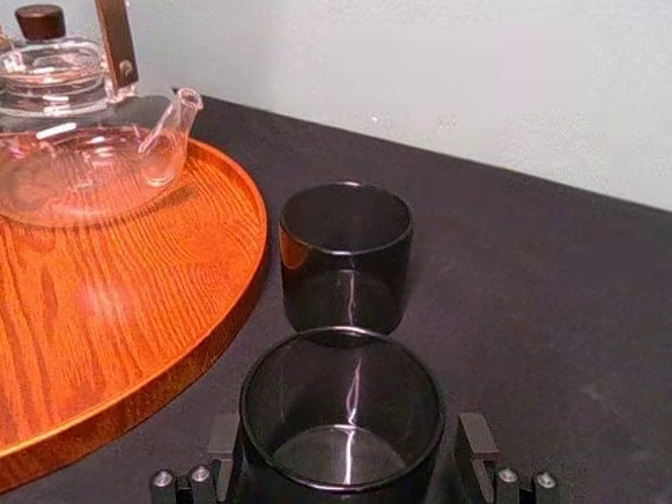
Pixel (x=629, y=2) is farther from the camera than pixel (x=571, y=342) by 7.7cm.
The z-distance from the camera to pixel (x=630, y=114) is 37.6cm.
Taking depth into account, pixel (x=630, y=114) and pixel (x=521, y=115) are 7.5cm apart.
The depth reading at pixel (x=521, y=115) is 41.4cm.
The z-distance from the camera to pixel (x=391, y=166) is 42.7cm.
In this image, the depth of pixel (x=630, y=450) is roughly 21.7cm.
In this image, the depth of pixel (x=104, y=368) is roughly 24.6cm.
